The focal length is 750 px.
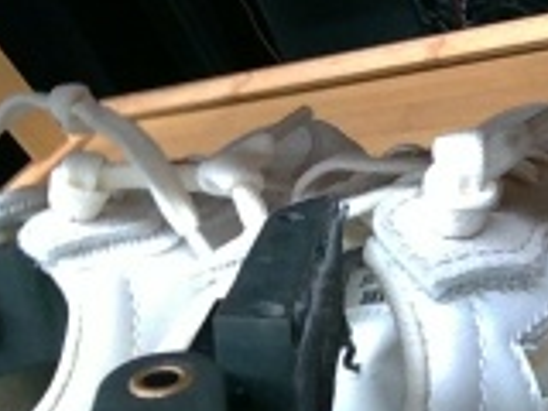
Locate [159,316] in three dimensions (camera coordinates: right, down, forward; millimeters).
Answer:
(-19, 19, 130)

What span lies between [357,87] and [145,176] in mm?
183

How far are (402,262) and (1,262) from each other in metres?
0.076

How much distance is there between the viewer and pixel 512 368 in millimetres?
85

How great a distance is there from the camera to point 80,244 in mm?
137

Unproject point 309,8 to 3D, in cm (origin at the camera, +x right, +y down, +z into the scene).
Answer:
(8.5, -44.3, 168.8)

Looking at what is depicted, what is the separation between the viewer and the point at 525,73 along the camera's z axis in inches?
10.03

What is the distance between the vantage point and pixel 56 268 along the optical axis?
0.136 metres

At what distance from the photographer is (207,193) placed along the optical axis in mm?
137

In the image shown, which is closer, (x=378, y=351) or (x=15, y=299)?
(x=378, y=351)

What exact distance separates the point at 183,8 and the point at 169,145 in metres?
1.231

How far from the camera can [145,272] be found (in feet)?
0.442

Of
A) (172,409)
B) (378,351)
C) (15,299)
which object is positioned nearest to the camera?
(172,409)

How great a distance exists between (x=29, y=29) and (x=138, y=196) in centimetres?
143.1

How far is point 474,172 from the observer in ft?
0.287

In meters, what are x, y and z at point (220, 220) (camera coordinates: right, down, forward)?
(-0.009, 0.003, 0.131)

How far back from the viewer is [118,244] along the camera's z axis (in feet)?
0.454

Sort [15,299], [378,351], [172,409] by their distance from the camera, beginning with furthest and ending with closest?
[15,299], [378,351], [172,409]

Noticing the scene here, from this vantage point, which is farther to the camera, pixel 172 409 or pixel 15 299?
pixel 15 299

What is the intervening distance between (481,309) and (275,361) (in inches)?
1.10

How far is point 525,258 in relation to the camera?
8.8cm
